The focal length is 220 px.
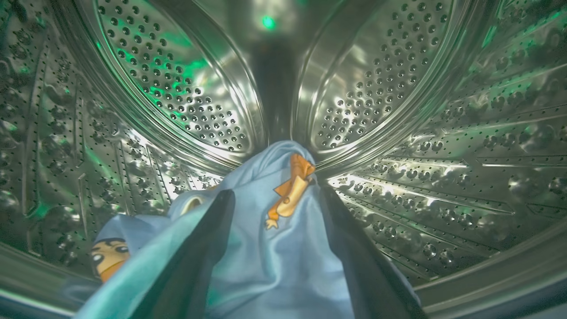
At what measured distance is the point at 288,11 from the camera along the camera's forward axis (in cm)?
24.9

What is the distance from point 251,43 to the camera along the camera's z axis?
0.28 metres

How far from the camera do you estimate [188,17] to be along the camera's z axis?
257mm

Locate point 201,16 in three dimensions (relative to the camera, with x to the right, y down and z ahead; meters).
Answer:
(-0.105, -0.192, 0.257)

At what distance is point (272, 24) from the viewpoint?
25.8 centimetres

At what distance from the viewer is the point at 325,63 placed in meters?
0.28

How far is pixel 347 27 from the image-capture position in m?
0.26

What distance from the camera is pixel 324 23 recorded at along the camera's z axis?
0.26 meters

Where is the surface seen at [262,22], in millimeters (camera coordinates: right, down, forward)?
(-29, -182, 257)

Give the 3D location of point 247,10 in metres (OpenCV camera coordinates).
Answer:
(-0.046, -0.192, 0.250)

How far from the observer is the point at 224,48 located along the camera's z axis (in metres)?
0.28

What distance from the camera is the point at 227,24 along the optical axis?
0.26 m
